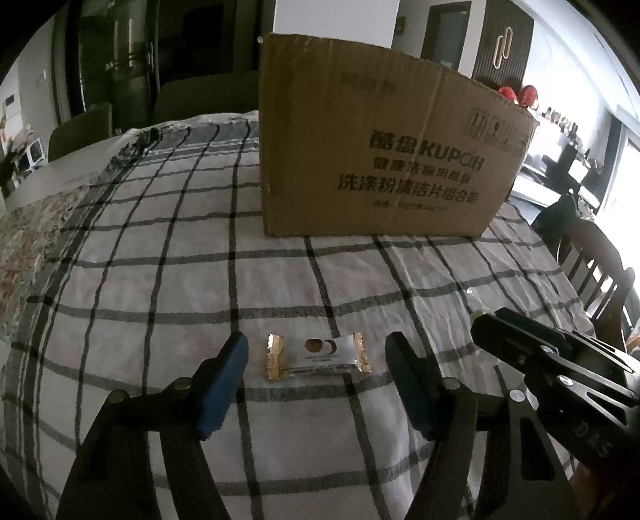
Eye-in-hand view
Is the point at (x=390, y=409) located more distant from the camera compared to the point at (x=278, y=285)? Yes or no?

No.

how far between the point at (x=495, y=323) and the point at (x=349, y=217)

In the real scene, the point at (x=495, y=323) and the point at (x=349, y=217) are separated by 12.8 cm, point to point.

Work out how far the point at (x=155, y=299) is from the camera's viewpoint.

The range from the camera to the point at (x=155, y=299) is 14.4 cm.

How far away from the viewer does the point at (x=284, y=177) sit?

The point at (x=284, y=177) lies at roughly 14.9 cm from the camera.

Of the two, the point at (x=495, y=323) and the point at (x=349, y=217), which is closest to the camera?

Between the point at (x=495, y=323) and the point at (x=349, y=217), the lens is nearest to the point at (x=495, y=323).

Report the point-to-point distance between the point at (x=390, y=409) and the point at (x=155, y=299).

The estimated distance from the point at (x=155, y=299) to the point at (x=390, y=409) is 16.6 cm.

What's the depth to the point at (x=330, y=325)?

The point at (x=330, y=325) has a depth from the camera of 14.8 cm.

